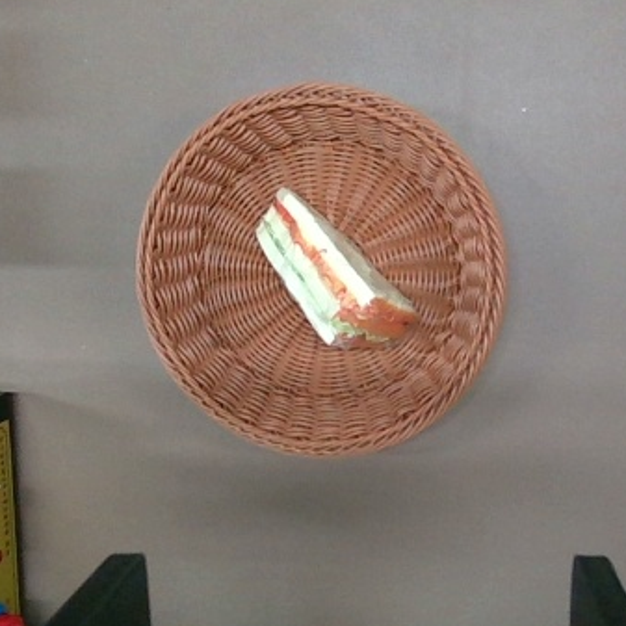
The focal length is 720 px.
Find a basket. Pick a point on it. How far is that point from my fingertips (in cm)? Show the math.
Where the fingertips would meet: at (365, 567), depth ≈ 16.3 cm
Basket: at (201, 327), depth ≈ 61.1 cm
Forward = object depth - fingertip depth = 61.1 - 16.3 = 44.8 cm
Right of the fingertips ≈ -17.2 cm
Down from the fingertips ≈ -6.0 cm
Distance = sqrt(forward^2 + right^2 + down^2) = sqrt(44.8^2 + (-17.2)^2 + (-6.0)^2) = 48.4 cm
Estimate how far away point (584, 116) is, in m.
0.593
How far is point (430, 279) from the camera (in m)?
0.608
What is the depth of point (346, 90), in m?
0.541
